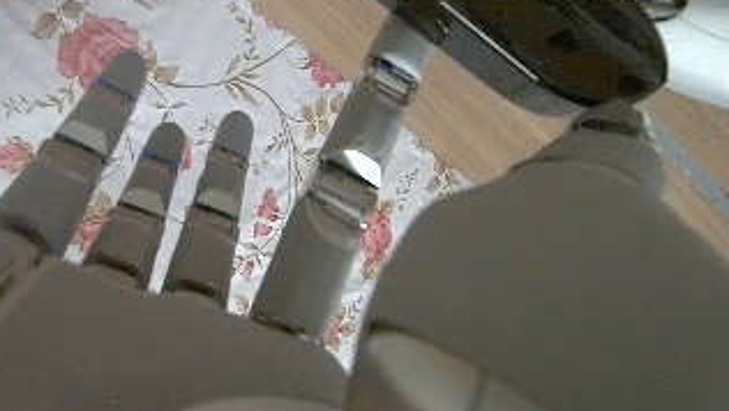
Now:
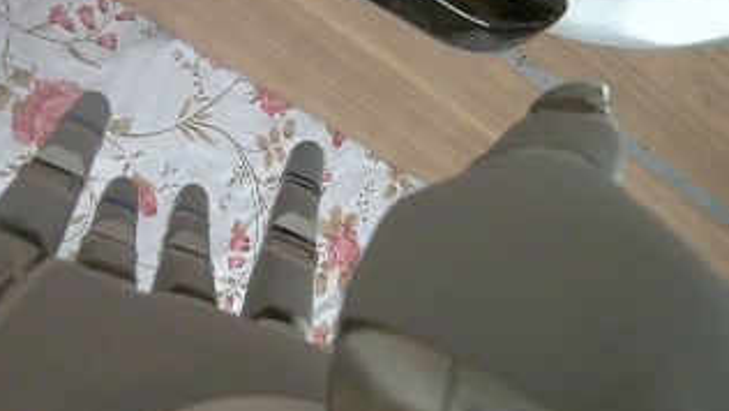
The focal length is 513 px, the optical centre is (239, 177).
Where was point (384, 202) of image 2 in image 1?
[424, 193]
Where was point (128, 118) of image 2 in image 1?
[174, 67]
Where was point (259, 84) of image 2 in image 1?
[313, 50]
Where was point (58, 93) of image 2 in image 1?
[107, 30]
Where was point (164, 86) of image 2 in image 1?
[215, 38]
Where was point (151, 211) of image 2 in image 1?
[187, 163]
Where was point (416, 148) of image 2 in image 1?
[468, 145]
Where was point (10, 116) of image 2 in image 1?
[56, 47]
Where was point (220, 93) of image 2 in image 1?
[271, 54]
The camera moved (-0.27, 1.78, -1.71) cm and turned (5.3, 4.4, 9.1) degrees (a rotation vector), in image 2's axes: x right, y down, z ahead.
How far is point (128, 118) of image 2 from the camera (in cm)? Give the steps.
In image 1: (174, 67)
Lens distortion: small, but non-square pixels can throw off triangulation
Depth by eye ≈ 57.4 cm
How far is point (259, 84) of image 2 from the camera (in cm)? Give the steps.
In image 1: (313, 50)
Lens distortion: small, but non-square pixels can throw off triangulation
Depth by eye ≈ 63.5 cm
